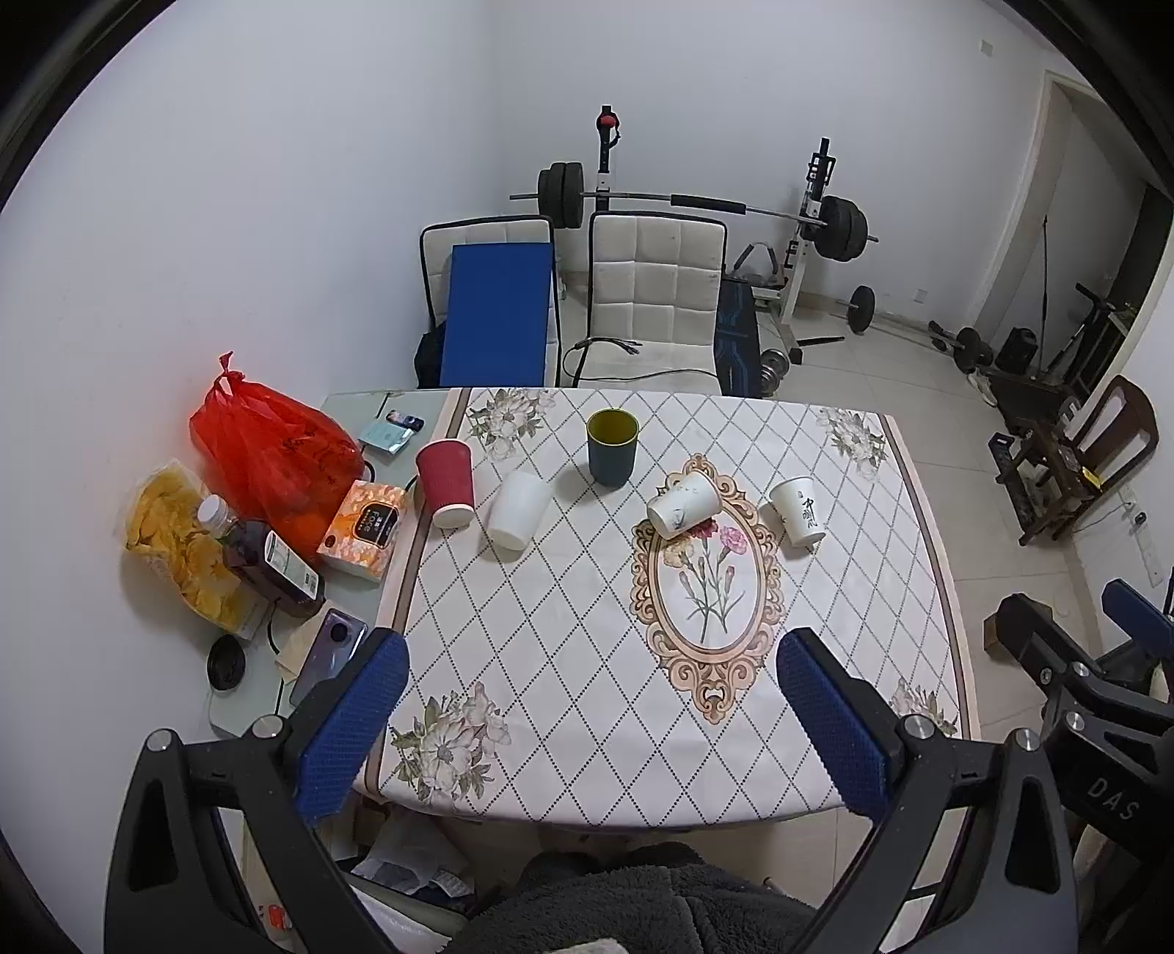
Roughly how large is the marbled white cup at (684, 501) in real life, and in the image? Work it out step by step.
True span ≈ 9.9 cm
Edge pixels: (650, 521), (714, 486)
Span in pixels = √((714 - 650)² + (521 - 486)²) = 73 px
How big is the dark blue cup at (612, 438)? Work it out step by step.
True span ≈ 11.9 cm
Edge pixels: (612, 408), (612, 489)
Span in pixels = 489 - 408 = 81 px
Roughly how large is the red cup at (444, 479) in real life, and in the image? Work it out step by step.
True span ≈ 13.2 cm
Edge pixels: (441, 440), (450, 531)
Span in pixels = √((450 - 441)² + (531 - 440)²) = 91 px
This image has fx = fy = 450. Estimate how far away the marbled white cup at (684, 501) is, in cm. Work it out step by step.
Distance from the camera = focal length · true span / span in pixels = 450 · 9.9 / 73 = 61.0 cm
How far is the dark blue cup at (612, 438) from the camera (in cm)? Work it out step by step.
Distance from the camera = focal length · true span / span in pixels = 450 · 11.9 / 81 = 66.1 cm
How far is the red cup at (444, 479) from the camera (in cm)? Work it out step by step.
Distance from the camera = focal length · true span / span in pixels = 450 · 13.2 / 91 = 65.3 cm
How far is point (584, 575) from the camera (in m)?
0.598
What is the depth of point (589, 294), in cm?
128.0
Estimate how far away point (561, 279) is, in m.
2.266
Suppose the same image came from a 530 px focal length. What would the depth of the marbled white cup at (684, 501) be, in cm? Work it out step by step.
Distance from the camera = focal length · true span / span in pixels = 530 · 9.9 / 73 = 71.9 cm
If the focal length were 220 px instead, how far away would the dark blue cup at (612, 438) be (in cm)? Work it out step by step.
Distance from the camera = focal length · true span / span in pixels = 220 · 11.9 / 81 = 32.3 cm
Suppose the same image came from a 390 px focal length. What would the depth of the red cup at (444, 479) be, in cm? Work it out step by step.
Distance from the camera = focal length · true span / span in pixels = 390 · 13.2 / 91 = 56.6 cm
